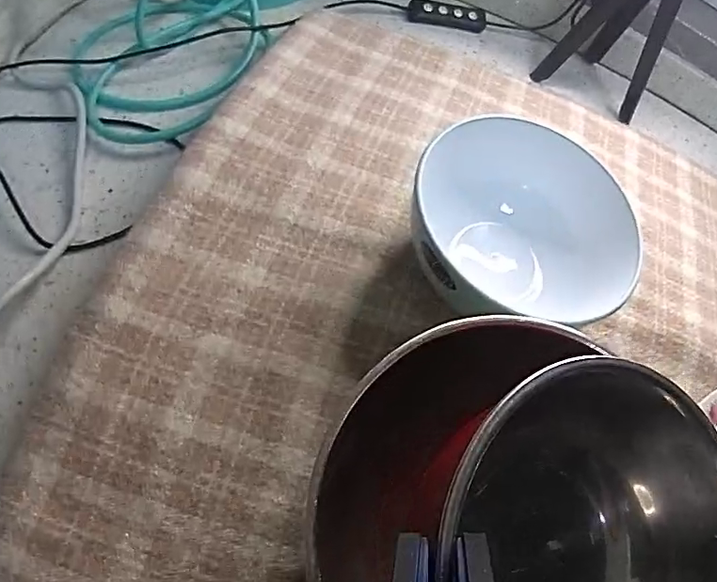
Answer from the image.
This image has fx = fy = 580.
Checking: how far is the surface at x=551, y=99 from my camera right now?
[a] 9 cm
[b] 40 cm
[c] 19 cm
[b] 40 cm
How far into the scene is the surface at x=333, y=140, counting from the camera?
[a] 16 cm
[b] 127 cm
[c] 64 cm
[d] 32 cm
[d] 32 cm
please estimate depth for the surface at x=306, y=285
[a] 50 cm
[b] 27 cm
[b] 27 cm
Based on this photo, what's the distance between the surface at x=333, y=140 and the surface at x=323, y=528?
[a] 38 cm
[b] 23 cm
[b] 23 cm
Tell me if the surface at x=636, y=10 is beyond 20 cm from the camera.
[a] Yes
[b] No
[a] Yes
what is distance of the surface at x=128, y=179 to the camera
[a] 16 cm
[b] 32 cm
[b] 32 cm
